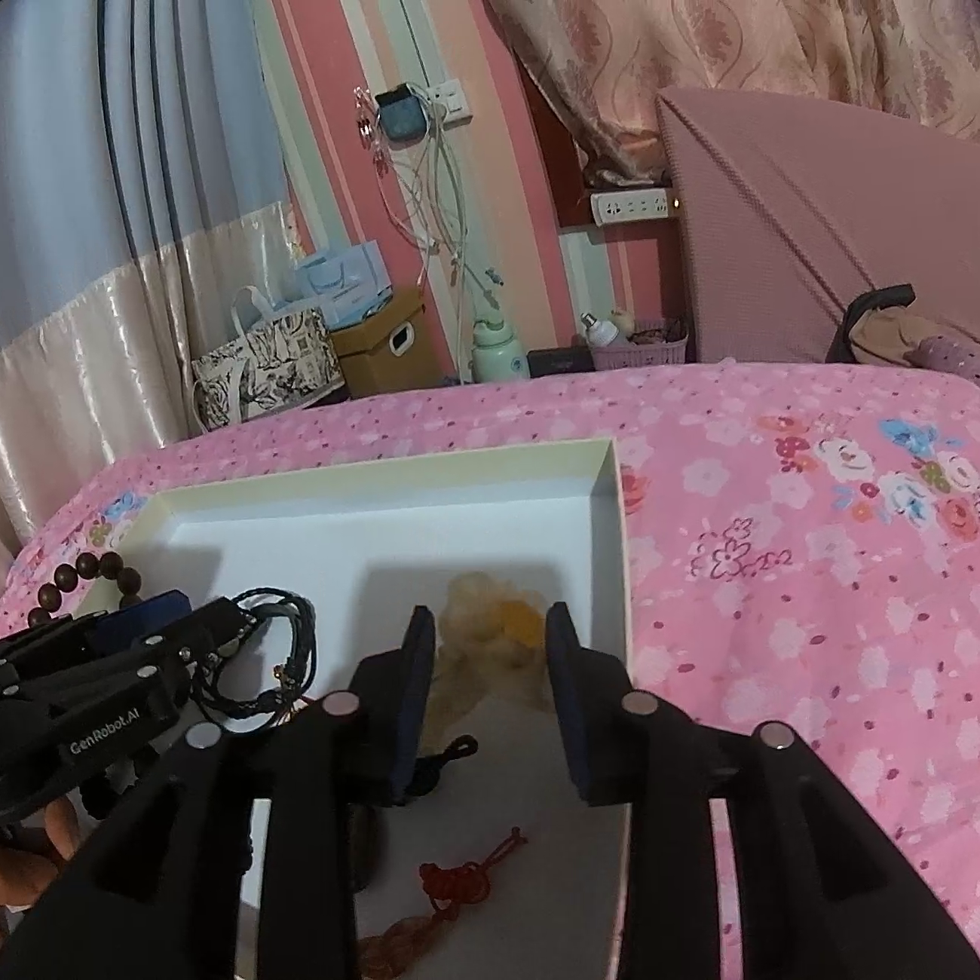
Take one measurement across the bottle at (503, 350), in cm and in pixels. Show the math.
Real span: about 10.8 cm
Opposite edges: (472, 350), (524, 350)
Span in pixels = 524 - 472 = 52 px
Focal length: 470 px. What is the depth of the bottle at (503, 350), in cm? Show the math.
Distance = focal length * real span / span in pixels = 470 * 10.8 / 52 = 97.6 cm
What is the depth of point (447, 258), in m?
0.870
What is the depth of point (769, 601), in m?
0.151
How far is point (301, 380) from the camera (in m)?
0.653
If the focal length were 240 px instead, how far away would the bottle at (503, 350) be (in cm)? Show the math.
Distance = focal length * real span / span in pixels = 240 * 10.8 / 52 = 49.8 cm
